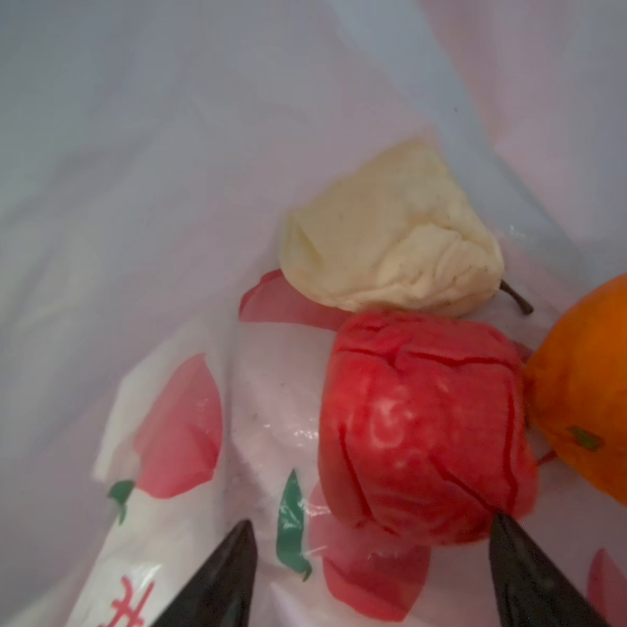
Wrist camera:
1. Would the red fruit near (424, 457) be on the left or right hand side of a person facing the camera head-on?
Left
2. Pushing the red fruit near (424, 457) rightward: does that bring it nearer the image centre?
No
